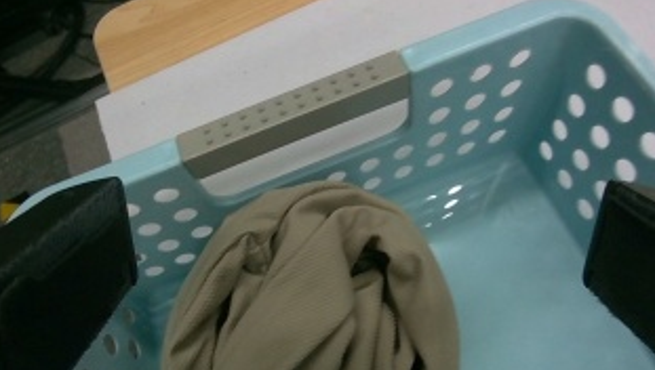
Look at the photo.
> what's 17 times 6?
17 times 6 is 102.
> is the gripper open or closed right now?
The gripper is open, with its two fingers wide apart.
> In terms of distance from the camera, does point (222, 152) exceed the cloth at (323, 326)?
Yes
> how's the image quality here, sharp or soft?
a bit soft and grainy
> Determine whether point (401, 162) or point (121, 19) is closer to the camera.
Point (401, 162)
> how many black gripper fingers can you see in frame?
two
